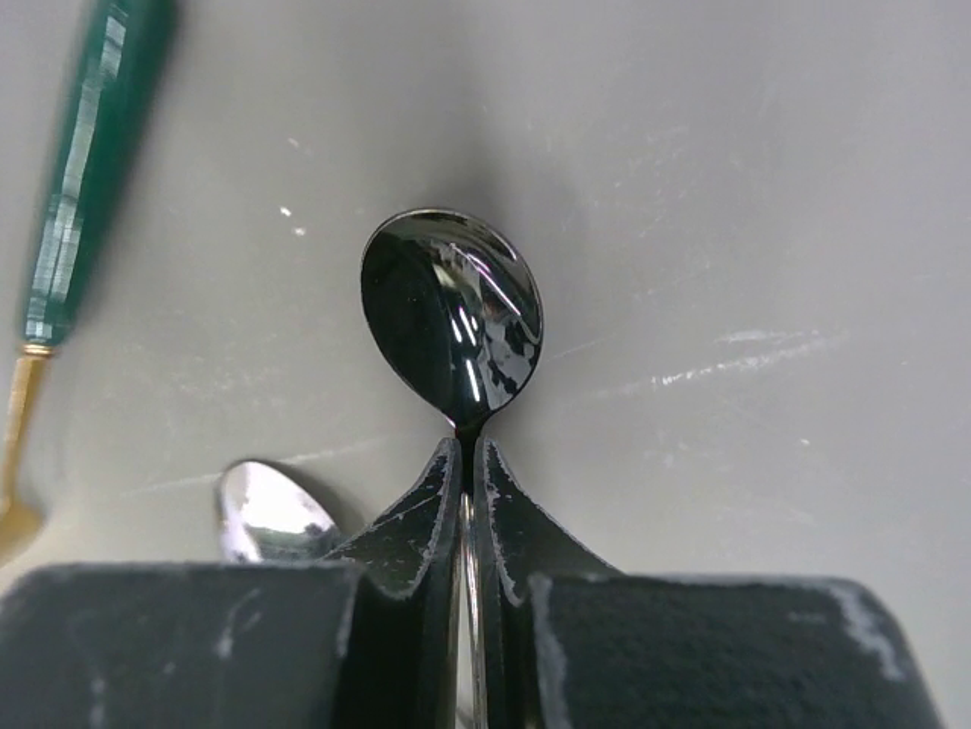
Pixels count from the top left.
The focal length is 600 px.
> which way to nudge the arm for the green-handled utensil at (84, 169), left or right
Left
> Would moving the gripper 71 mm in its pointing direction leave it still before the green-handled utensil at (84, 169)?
No
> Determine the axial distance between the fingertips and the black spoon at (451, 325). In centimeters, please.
0.6 cm
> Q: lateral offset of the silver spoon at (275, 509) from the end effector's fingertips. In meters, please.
0.053 m to the left
